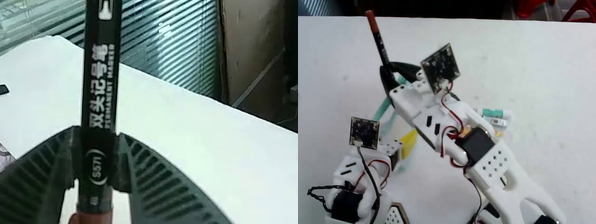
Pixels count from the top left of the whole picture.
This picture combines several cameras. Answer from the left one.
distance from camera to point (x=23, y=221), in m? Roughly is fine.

Its depth is about 0.09 m.

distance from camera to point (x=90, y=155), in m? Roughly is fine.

Its depth is about 0.13 m.

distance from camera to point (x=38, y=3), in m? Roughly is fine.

Its depth is about 0.81 m.

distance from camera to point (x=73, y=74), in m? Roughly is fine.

Its depth is about 0.66 m.

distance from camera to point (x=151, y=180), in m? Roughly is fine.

Its depth is about 0.11 m.

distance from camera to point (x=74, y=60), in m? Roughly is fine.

Its depth is about 0.70 m.

